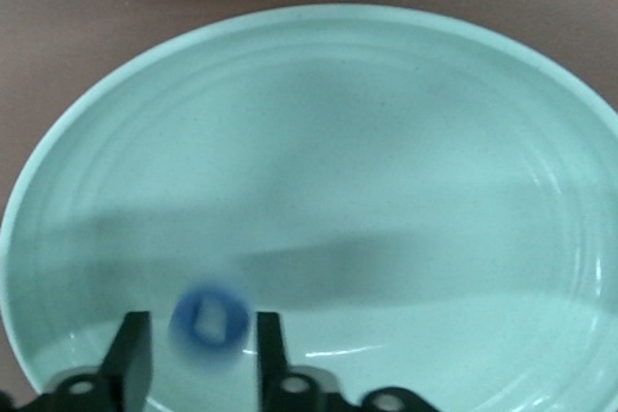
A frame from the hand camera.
gripper-frame offset to the green plate seen at <409, 146>? Right 6.1 cm, up 6.1 cm and back 0.3 cm
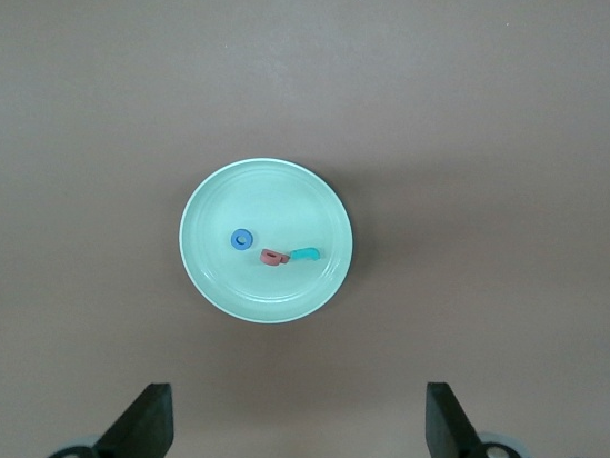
gripper-frame offset to the green plate seen at <269, 195>? Left 5.8 cm, up 7.2 cm and forward 34.3 cm
